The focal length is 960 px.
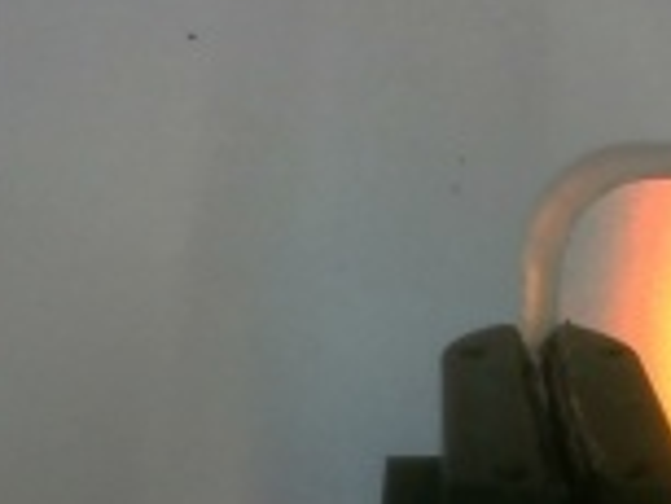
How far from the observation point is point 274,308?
169 millimetres

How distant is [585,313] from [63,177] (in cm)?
10.2

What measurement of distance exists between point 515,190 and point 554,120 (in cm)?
1.9

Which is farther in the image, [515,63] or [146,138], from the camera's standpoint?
[515,63]

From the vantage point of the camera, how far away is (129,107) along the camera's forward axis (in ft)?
0.561

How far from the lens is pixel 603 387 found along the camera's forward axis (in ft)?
0.265

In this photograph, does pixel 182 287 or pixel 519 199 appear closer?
pixel 182 287

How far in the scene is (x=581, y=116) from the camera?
198 millimetres

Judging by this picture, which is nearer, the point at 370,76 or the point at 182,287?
the point at 182,287

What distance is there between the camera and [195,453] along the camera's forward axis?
15.9 cm

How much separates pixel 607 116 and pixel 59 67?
0.353 ft

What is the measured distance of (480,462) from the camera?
0.073 meters

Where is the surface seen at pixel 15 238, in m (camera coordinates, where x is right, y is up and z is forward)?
(-0.050, 0.002, 0.160)

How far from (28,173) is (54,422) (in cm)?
4.1

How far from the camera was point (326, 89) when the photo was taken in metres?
0.183

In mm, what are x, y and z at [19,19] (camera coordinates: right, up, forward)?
(-52, 38, 169)

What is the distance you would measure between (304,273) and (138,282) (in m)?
0.029

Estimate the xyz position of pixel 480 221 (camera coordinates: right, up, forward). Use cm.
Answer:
(2.9, 0.6, 18.5)

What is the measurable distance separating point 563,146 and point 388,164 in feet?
0.129

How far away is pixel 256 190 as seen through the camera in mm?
174

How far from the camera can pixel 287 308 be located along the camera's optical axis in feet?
0.557
